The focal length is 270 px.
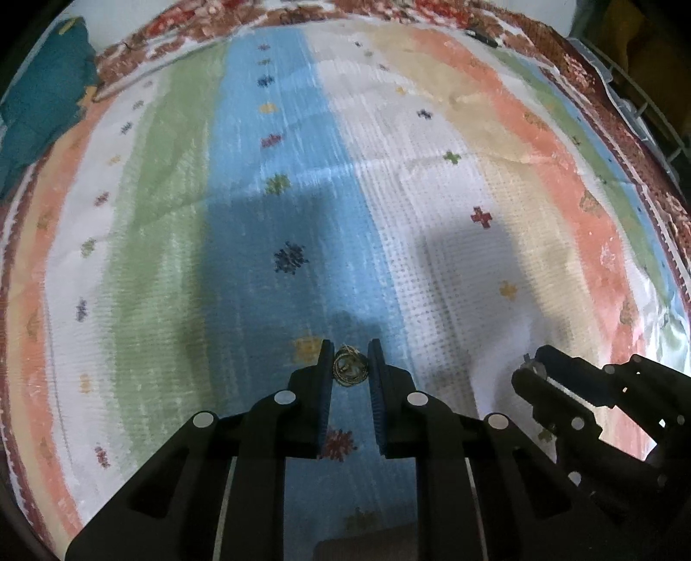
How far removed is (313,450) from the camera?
6.5 cm

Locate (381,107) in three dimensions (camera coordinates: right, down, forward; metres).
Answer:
(0.030, -0.170, 0.213)

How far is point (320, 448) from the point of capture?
2.65 inches

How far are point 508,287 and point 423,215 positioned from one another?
82 millimetres

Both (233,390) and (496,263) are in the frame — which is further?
(496,263)

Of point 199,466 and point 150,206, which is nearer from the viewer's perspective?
point 199,466

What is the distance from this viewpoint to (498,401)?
0.143 metres

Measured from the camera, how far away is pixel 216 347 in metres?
0.142

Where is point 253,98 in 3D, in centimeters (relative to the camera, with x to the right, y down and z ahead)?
(-10.1, -19.6, 21.4)

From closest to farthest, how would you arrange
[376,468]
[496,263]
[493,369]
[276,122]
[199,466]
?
[199,466], [376,468], [493,369], [496,263], [276,122]

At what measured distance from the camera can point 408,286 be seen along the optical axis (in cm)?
16.3

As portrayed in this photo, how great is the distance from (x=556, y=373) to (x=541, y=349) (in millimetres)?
18

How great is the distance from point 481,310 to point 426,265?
49 mm

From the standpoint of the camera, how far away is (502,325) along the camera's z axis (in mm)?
159

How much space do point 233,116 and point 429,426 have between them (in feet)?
0.931

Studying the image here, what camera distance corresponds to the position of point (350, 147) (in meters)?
0.193

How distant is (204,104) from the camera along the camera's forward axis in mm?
210

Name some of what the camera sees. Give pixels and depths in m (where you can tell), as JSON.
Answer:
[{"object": "striped mat", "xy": [388, 194], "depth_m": 0.181}, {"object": "small gold ornate ring", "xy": [348, 367]}, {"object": "silver ring", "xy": [531, 364]}, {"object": "teal cloth", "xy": [39, 95]}]
